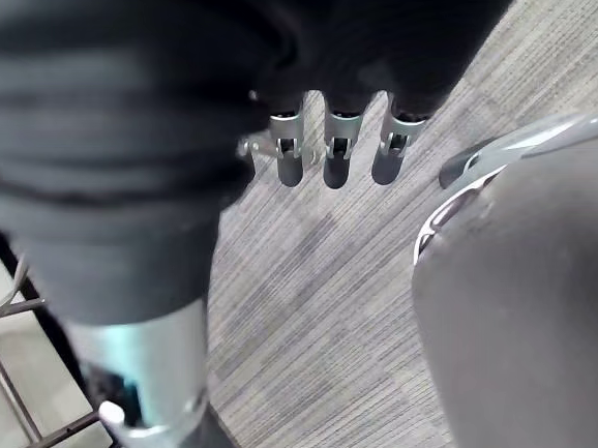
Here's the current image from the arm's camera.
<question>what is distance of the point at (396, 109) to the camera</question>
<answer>103 millimetres.</answer>
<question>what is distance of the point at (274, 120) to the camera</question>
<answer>117 millimetres.</answer>
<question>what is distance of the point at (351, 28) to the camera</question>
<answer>63 millimetres.</answer>
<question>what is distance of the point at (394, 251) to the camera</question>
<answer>595 millimetres.</answer>
